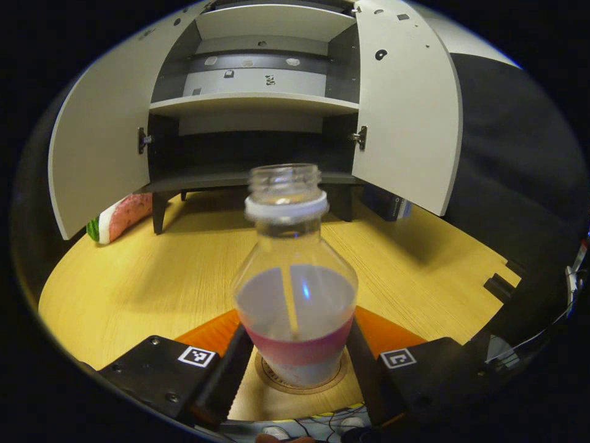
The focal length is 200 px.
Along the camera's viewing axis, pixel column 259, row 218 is 7.3 cm out.
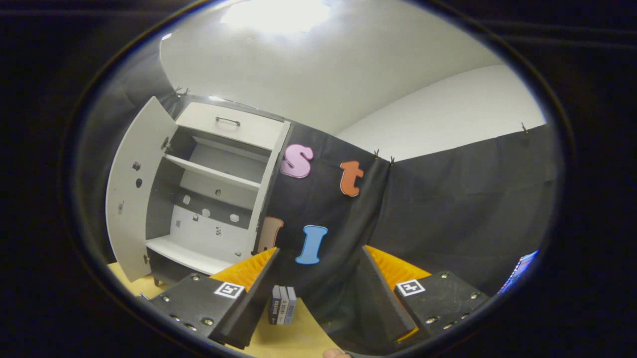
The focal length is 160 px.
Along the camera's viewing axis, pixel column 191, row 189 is 64.0 cm out.
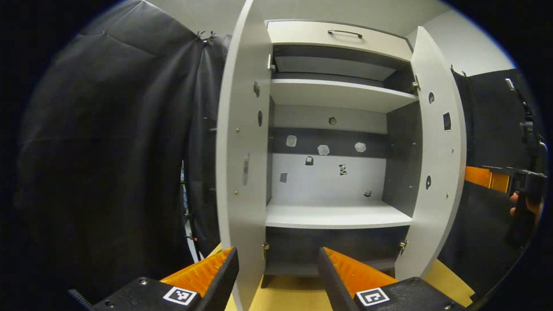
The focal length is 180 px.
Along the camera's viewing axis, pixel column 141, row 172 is 48.7 cm out.
